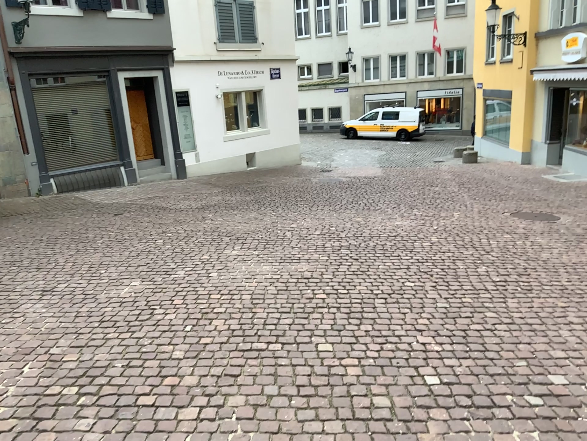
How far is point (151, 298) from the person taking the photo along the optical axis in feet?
14.1

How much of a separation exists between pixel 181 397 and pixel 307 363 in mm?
804

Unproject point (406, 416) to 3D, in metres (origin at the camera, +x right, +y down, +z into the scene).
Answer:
(0.60, 0.99, 2.47)

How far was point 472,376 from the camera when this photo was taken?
2.84 metres

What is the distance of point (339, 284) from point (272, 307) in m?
0.82

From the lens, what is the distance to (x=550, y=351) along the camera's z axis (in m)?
3.13

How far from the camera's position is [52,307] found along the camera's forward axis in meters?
4.16

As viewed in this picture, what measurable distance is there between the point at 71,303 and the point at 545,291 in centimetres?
414

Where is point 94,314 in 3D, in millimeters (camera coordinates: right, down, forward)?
(-1580, 762, 3947)

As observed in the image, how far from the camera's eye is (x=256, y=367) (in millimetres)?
2998

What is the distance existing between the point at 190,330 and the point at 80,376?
847 millimetres

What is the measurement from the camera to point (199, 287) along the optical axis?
4.61 metres

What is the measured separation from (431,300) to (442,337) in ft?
2.38

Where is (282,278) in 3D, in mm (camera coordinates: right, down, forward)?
(-64, 568, 4832)

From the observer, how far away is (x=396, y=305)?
3996 mm

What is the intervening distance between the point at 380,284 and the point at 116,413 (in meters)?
2.68

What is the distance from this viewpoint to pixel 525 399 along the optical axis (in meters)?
2.60

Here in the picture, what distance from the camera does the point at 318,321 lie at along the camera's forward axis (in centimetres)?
369
